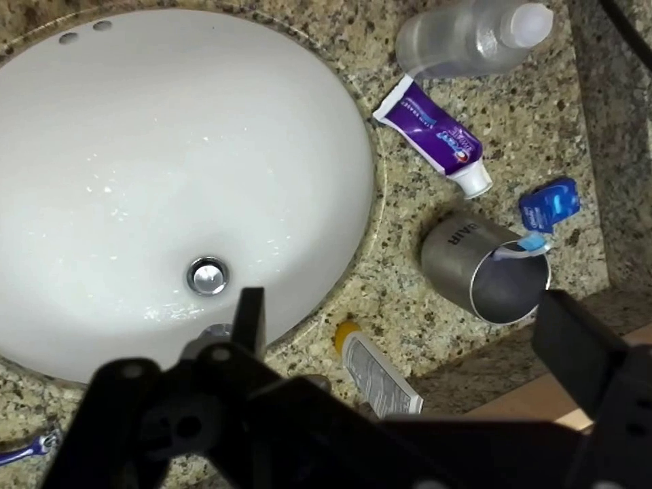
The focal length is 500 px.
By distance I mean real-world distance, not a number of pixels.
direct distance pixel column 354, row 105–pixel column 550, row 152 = 8.8 inches.
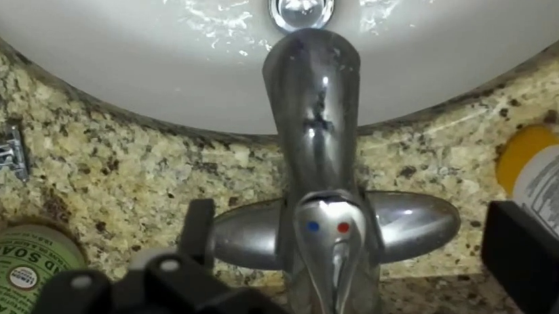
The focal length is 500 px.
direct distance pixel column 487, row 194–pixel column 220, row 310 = 9.9 inches.
